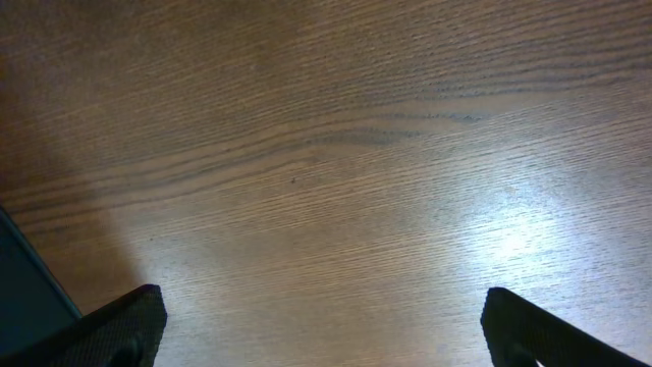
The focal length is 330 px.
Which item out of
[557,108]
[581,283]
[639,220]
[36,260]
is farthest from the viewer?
[36,260]

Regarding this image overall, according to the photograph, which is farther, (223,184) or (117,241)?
(117,241)

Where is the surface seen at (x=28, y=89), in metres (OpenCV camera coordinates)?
(-0.180, -0.057, 0.200)

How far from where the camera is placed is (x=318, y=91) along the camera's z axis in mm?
188

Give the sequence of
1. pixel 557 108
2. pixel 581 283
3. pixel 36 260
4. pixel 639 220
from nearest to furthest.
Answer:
pixel 557 108
pixel 639 220
pixel 581 283
pixel 36 260

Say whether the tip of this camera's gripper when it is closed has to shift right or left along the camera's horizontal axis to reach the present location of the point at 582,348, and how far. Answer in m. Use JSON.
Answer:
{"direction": "right", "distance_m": 0.049}

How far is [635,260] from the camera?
215 millimetres

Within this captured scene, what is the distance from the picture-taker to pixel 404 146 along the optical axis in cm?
19.7

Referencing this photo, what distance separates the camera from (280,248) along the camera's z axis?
0.762 feet

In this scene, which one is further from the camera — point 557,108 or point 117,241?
point 117,241

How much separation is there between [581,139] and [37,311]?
1.260 ft

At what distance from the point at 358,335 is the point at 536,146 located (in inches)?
7.30

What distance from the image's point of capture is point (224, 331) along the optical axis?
27.0cm

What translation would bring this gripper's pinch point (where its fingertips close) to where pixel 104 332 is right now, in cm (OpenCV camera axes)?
(-4.7, -0.3, -2.5)

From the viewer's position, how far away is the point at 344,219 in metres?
0.22

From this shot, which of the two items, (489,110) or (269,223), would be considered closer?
(489,110)

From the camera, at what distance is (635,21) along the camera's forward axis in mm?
163

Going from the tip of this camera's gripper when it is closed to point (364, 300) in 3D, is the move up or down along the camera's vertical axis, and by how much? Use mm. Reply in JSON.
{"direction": "down", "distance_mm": 53}

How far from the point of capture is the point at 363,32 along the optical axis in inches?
6.85

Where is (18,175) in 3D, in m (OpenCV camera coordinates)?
(-0.209, -0.004, 0.225)

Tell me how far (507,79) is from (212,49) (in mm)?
163

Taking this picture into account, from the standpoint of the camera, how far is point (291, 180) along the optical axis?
211 mm

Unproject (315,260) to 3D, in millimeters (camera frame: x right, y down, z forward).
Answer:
(-5, 55, 234)

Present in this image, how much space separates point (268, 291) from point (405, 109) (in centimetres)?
16.3

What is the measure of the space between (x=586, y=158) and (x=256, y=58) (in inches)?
7.84

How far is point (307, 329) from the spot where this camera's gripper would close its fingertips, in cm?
18.7

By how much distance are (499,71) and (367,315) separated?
0.615 ft
